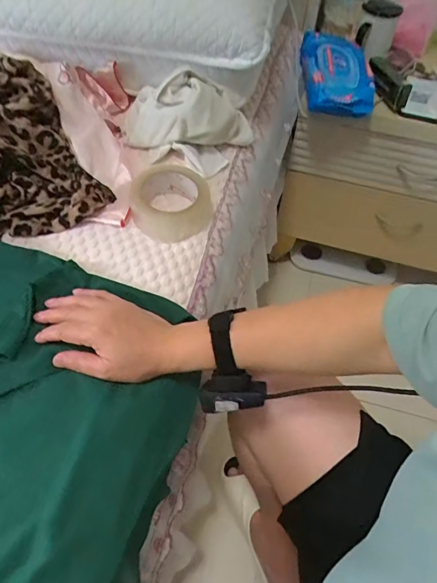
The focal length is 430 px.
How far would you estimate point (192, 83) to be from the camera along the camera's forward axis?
62.4 centimetres

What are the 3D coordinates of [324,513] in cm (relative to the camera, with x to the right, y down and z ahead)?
(14.0, 29.2, 56.1)

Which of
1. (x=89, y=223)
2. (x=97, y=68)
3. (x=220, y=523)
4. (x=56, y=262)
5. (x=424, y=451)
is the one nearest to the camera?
(x=424, y=451)

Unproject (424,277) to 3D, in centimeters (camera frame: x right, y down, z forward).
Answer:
(50.1, -3.5, 103.8)

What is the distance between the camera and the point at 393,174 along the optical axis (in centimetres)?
83.7

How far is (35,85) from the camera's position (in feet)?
1.977

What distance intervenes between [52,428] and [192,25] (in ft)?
1.903

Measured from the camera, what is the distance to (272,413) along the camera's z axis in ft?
1.696

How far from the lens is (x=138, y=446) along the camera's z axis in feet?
1.434

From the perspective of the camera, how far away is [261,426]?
52.2 centimetres

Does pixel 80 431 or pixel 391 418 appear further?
pixel 391 418

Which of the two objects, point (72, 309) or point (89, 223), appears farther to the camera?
point (89, 223)

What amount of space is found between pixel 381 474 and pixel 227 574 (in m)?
0.407

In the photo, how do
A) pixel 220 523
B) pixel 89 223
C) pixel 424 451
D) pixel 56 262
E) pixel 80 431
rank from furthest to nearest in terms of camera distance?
pixel 220 523 > pixel 89 223 > pixel 56 262 > pixel 80 431 > pixel 424 451

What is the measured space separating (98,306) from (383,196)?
0.661m

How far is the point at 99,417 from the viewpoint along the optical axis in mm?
439

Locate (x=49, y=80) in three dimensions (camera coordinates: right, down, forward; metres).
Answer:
(-0.251, -0.315, 0.636)

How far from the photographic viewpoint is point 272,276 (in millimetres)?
1210

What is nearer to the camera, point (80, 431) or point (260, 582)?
point (80, 431)

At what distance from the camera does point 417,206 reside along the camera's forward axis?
34.46 inches

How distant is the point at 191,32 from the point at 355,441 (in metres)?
0.616

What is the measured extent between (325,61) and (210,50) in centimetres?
26.2

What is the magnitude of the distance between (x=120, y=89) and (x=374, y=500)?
28.97 inches
